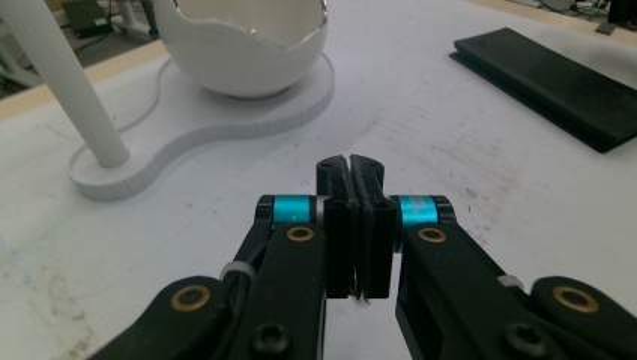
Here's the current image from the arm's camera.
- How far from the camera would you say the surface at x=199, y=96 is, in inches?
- About 11.2 inches.
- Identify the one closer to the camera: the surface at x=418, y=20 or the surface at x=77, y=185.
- The surface at x=77, y=185.
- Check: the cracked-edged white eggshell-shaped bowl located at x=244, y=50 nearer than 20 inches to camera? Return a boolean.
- True
